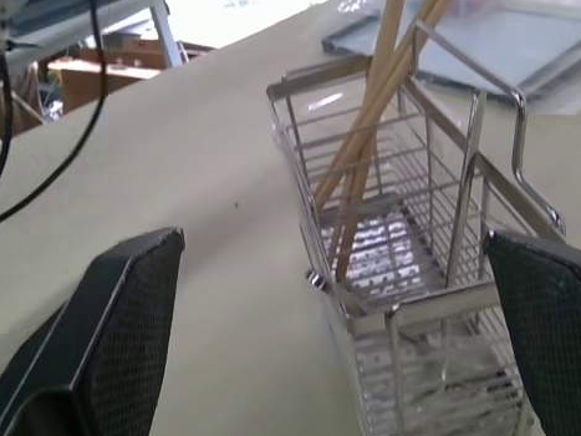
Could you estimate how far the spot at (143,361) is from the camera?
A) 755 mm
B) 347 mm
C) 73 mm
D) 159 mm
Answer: C) 73 mm
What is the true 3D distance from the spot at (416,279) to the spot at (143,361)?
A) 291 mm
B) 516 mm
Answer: A) 291 mm
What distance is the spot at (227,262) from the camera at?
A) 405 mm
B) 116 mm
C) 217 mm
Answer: A) 405 mm
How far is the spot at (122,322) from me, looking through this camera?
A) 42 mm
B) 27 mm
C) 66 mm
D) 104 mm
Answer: C) 66 mm
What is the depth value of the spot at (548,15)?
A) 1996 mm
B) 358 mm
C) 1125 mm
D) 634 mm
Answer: D) 634 mm
